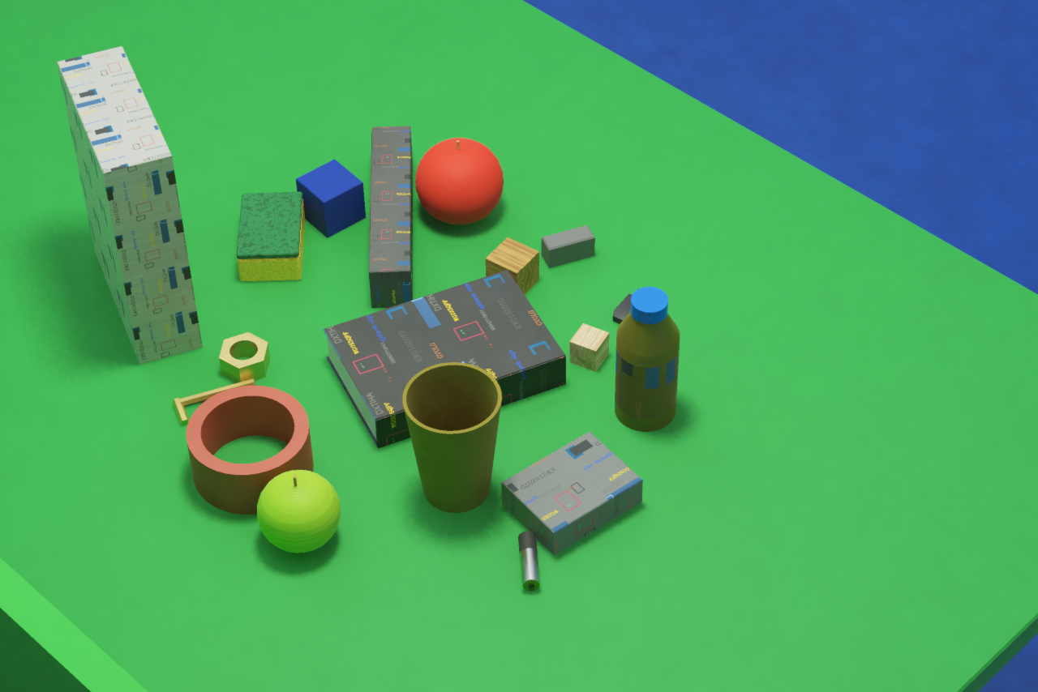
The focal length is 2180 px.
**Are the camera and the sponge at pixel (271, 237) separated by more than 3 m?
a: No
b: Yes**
a

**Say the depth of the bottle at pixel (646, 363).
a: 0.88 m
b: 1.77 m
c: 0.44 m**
b

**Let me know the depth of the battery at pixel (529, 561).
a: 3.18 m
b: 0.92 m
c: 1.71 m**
c

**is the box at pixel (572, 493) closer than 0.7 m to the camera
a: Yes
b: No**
b

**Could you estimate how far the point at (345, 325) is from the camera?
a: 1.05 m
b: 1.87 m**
b

